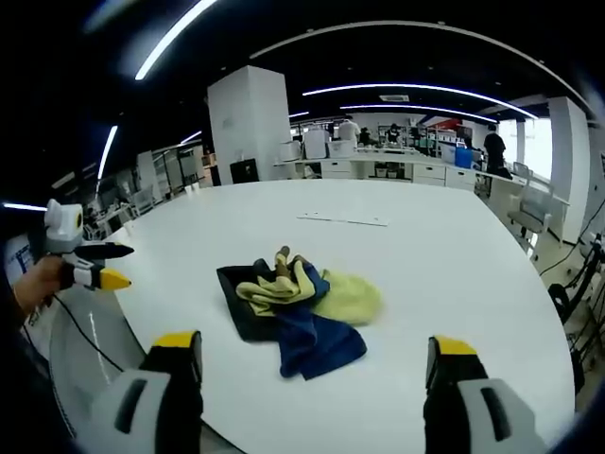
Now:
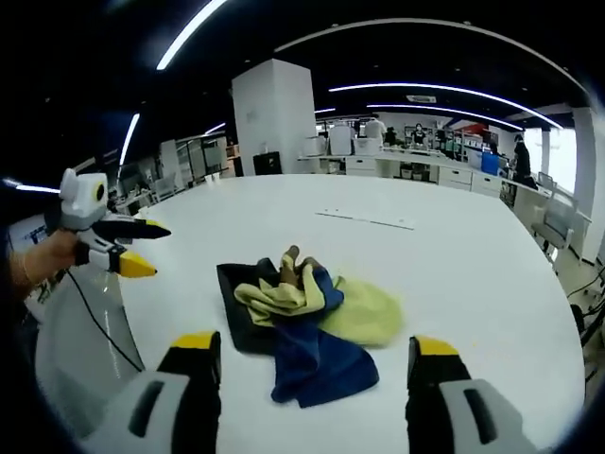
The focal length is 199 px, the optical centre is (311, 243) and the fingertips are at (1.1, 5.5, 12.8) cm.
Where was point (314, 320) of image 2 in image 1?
[307, 306]
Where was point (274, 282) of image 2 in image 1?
[271, 278]
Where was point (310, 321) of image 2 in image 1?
[304, 306]
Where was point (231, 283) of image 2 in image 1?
[232, 283]
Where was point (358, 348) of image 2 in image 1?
[346, 326]
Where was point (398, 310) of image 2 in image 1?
[375, 294]
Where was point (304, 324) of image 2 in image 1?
[299, 310]
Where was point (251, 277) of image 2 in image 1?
[250, 276]
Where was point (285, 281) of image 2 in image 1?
[281, 274]
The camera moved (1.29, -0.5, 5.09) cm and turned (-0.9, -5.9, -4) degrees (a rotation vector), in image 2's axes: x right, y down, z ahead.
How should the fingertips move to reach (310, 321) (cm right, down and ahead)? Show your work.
Same point in image 1: (304, 306)
Lens distortion: too large to triangulate
Estimated depth ~ 21.8 cm
Right of the camera ~ -0.1 cm
Down from the camera ~ 9.0 cm
From the fingertips = (right, down, depth) - fingertips = (-0.1, 9.0, 21.8) - (1.1, 5.5, 12.8) = (-1.2, 3.5, 9.0) cm
Between the fingers? no
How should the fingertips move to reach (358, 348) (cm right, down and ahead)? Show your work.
Same point in image 1: (346, 326)
Lens distortion: too large to triangulate
Estimated depth ~ 19.3 cm
Right of the camera ~ 5.2 cm
Down from the camera ~ 11.6 cm
From the fingertips = (right, down, depth) - fingertips = (5.2, 11.6, 19.3) - (1.1, 5.5, 12.8) = (4.1, 6.1, 6.5) cm
Between the fingers? no
